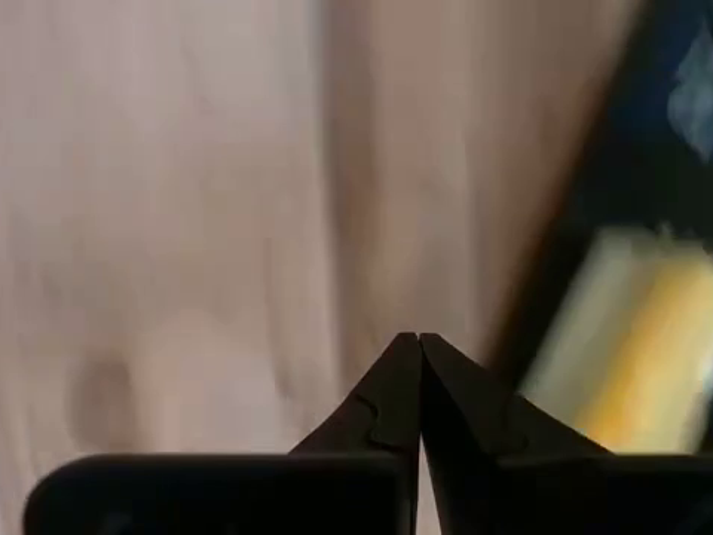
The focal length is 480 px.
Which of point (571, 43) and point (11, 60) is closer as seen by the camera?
point (11, 60)

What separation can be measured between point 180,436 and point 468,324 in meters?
0.089

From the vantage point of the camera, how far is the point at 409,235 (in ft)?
0.455

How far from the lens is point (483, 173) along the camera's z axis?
13.9 centimetres

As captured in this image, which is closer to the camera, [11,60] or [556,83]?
[11,60]

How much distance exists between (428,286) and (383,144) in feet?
0.140

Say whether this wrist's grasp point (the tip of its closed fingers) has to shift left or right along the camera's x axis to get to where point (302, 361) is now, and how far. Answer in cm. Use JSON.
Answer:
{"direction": "left", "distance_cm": 3.1}

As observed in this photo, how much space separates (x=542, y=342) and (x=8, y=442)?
0.152 m

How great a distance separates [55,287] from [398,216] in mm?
91

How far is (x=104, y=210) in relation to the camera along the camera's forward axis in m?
0.124

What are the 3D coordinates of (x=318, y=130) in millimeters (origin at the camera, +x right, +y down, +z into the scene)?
(-10, -37, 130)

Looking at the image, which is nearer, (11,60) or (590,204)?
(11,60)

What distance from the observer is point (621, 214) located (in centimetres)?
14.2

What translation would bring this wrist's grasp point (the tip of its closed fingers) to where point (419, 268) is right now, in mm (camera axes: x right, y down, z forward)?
(3, -19, 32)

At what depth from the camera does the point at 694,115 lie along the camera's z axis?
0.446 feet

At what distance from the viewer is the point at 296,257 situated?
0.441 ft

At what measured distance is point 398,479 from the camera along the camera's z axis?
35 millimetres

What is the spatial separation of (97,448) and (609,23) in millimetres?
189

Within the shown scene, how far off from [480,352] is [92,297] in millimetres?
110

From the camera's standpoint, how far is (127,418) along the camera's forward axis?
0.134 m

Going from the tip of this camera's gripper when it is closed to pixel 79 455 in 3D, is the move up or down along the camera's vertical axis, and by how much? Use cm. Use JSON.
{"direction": "down", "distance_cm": 3.2}

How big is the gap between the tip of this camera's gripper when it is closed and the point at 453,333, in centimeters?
4.0

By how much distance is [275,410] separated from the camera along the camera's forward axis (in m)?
0.141

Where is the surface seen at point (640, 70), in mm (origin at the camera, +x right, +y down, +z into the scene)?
(83, -58, 136)

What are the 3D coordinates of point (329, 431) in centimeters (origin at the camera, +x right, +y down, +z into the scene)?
(-0.3, 2.1, 6.3)
